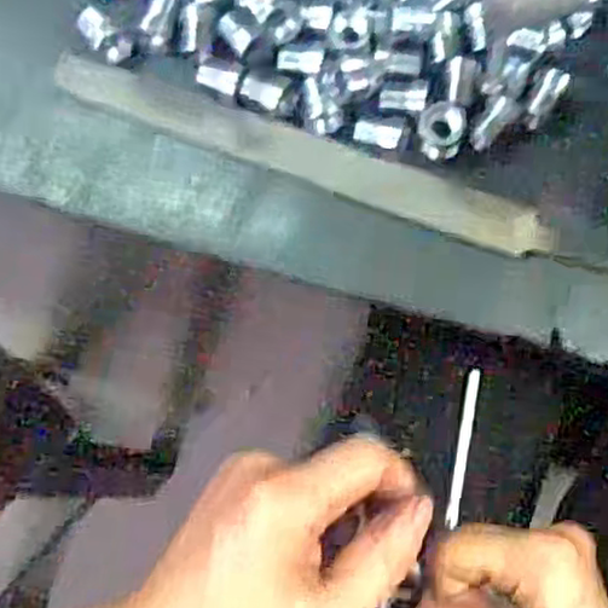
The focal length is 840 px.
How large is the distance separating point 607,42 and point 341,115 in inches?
5.27

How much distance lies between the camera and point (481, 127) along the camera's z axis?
1.283 ft

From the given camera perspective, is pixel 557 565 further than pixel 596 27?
No

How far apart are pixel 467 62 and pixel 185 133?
0.467 ft

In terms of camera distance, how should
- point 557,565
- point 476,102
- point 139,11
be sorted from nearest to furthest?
point 557,565
point 476,102
point 139,11

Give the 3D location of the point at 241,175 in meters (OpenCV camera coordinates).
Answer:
(-0.029, -0.062, 0.420)

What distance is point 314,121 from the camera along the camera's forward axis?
1.341 ft

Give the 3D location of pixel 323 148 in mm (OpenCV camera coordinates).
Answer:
(10, -76, 412)

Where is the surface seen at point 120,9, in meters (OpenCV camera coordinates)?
(-0.090, -0.147, 0.439)

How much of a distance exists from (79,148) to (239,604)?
259 millimetres

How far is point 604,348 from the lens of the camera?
1.258 ft

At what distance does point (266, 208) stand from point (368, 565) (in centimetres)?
19.6

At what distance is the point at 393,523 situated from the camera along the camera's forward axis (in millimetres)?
287

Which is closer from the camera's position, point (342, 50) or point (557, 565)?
point (557, 565)

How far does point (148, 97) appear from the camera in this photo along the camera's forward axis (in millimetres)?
436

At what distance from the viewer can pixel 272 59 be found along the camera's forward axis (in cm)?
41.7

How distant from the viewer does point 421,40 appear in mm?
401

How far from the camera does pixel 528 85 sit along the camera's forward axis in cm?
39.2

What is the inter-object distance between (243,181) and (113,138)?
0.072 metres

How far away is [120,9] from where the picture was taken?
43.9 centimetres

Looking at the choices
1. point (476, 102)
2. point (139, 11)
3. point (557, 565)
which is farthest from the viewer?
point (139, 11)

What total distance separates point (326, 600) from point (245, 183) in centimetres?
21.5
